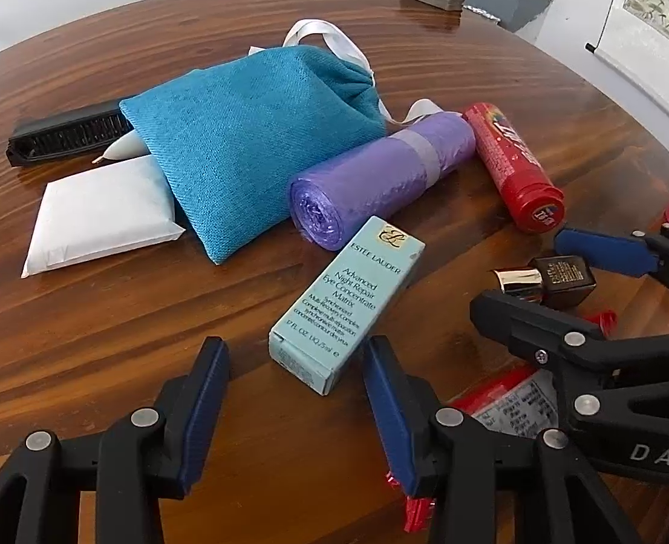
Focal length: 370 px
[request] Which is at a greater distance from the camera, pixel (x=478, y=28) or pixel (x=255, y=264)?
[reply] pixel (x=478, y=28)
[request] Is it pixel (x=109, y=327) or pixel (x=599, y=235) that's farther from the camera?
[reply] pixel (x=599, y=235)
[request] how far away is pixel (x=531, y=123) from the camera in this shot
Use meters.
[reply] 0.267
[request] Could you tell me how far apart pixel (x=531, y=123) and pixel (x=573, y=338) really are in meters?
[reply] 0.244
